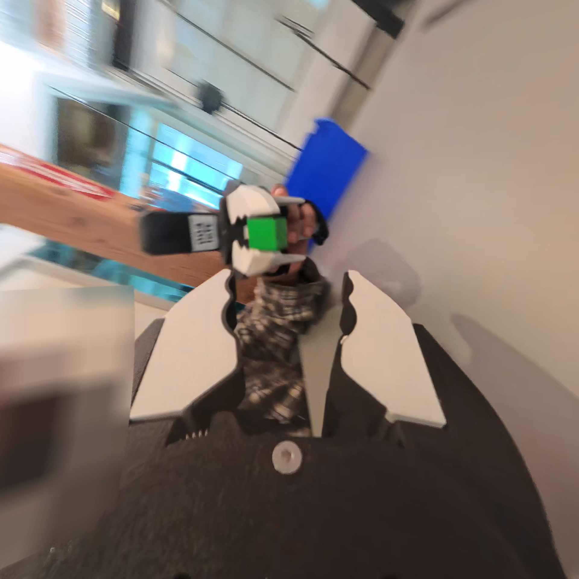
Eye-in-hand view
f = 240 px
The distance from the camera to the plaid sleeve seen at <279, 329> is 468 millimeters.
In camera coordinates, the green cube seen at <266, 233> has a depth of 161 millimeters.
Between the spot at pixel <74, 43> and the spot at pixel <273, 31>, the object deeper in the scene is the spot at pixel <273, 31>.
The actual distance between the green cube seen at <266, 233> and the plaid sleeve seen at <279, 329> is close to 328 millimeters.
The distance from the camera to the spot at pixel <223, 331> comes out to 85 millimeters.
